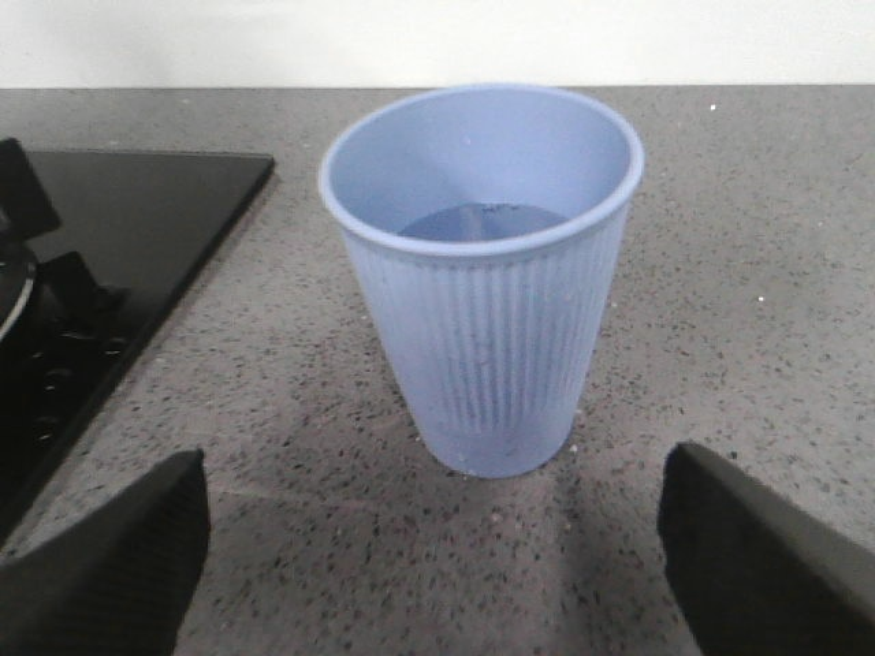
### The light blue ribbed plastic cup at x=487, y=324 less wide than 3.2 centimeters? Write 1 for yes and 0 for no.
0

### What's the span of the light blue ribbed plastic cup at x=487, y=324 along its longest direction?
Looks like 10.4 centimeters.

